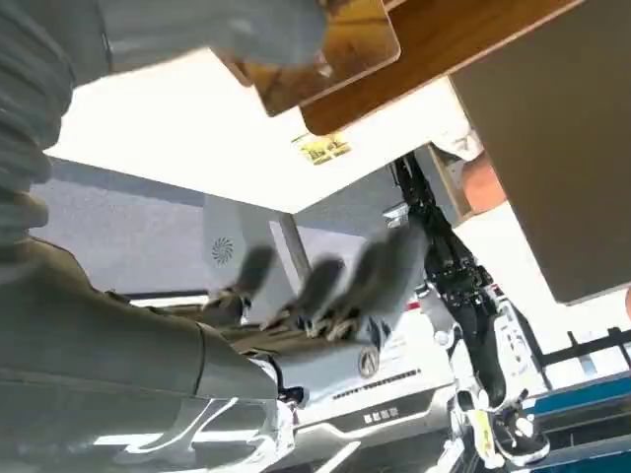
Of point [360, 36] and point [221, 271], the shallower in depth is point [360, 36].
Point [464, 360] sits one hundred seventy-nine centimetres from the camera.
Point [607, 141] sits twenty-three centimetres from the camera.
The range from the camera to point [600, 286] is twenty-one centimetres.
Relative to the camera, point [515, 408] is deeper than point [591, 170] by one hundred sixty-five centimetres.
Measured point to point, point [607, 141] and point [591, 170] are two centimetres apart.
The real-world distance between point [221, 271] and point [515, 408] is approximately one hundred forty-five centimetres.
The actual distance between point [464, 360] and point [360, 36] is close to one hundred eighty-five centimetres.
